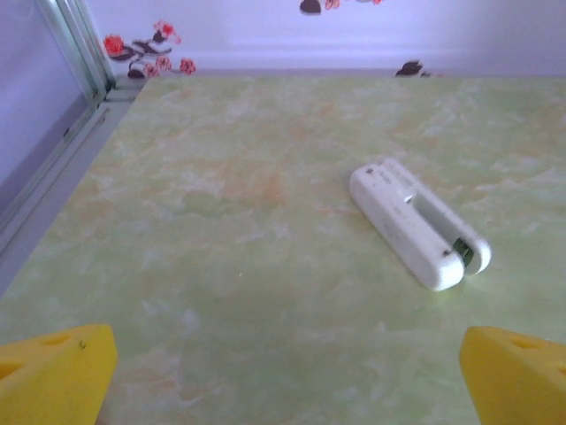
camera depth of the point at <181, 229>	262 millimeters
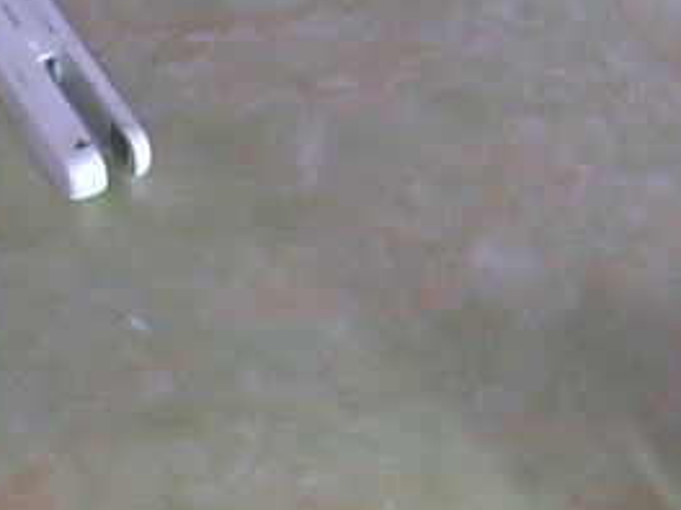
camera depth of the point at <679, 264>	527 millimeters
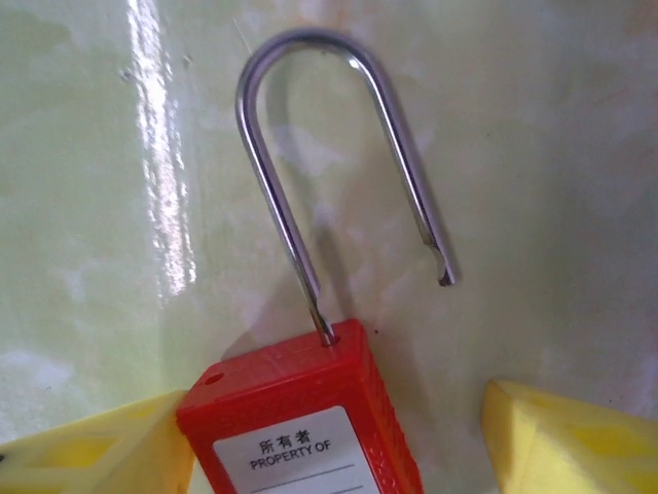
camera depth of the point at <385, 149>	82 millimeters
